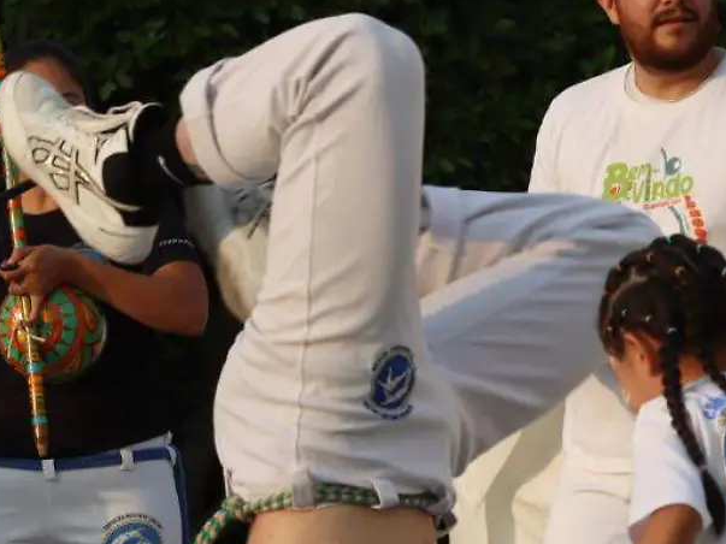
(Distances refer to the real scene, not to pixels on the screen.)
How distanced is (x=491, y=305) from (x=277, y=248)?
0.60 m

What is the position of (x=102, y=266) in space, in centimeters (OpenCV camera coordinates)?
(-54, -1, 1457)

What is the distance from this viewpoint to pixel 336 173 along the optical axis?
1095cm

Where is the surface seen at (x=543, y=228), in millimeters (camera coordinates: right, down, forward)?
(304, -74, 11837)

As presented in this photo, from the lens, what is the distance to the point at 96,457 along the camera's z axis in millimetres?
15395

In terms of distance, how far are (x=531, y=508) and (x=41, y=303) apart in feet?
10.1

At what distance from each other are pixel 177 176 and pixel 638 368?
92 centimetres

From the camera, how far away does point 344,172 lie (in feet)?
35.9

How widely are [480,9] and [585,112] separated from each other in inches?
642

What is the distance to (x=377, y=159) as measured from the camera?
10975 mm

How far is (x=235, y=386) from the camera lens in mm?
11330

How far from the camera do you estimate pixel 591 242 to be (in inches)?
463

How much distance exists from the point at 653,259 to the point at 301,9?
1936 centimetres

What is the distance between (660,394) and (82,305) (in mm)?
3926

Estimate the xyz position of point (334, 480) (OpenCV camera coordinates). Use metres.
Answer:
(-0.05, 0.33, 11.11)

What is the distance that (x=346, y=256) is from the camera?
1096 cm

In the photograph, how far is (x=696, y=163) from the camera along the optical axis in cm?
1508

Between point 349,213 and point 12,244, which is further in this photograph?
point 12,244

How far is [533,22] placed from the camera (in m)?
32.0

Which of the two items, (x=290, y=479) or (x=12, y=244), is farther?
(x=12, y=244)
